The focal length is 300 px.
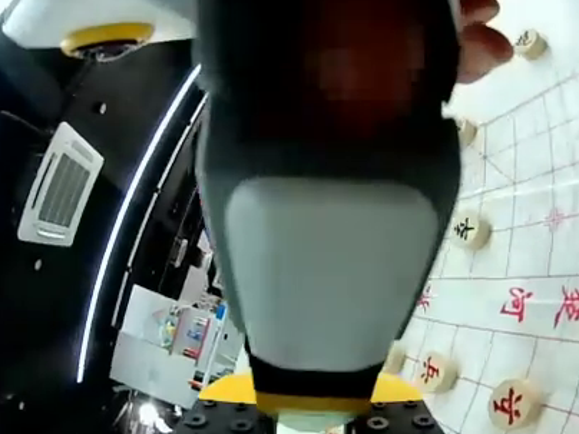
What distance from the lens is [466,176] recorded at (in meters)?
0.202

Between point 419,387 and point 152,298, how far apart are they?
14.138 ft

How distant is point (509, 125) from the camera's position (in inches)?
6.47

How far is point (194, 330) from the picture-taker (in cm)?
367.1

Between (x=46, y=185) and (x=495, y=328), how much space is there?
8.647 ft

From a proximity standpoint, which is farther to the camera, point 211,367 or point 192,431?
point 211,367

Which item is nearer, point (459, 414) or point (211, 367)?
point (459, 414)

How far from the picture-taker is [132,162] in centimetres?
354.6

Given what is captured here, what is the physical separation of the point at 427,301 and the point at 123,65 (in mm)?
3456

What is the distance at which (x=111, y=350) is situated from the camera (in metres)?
4.082

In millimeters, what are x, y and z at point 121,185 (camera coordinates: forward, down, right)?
(3455, -428, -2176)

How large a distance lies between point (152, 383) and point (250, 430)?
17.976 feet

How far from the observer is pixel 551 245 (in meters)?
0.110

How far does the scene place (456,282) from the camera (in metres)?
0.175

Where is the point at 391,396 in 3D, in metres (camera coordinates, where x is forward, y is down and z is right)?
(0.082, 0.059, 0.033)

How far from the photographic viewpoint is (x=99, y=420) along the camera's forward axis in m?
3.596

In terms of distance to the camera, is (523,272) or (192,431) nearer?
(192,431)

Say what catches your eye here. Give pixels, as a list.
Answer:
- chessboard (566,192)
